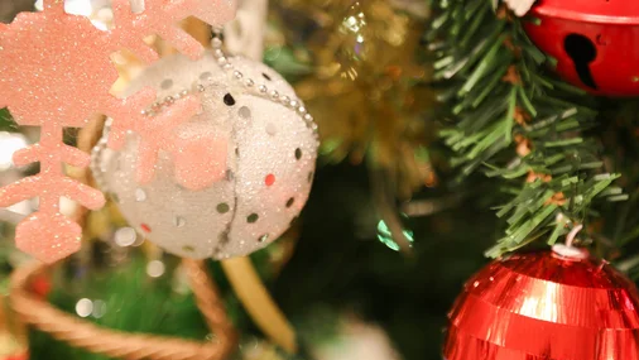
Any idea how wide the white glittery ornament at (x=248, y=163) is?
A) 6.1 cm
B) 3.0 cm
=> A)
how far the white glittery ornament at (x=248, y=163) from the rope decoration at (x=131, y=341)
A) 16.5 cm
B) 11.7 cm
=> B)
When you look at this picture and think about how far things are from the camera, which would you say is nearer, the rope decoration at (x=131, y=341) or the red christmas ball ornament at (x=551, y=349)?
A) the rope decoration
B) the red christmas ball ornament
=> B)
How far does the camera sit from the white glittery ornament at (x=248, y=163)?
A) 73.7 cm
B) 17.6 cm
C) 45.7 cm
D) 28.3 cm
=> D)
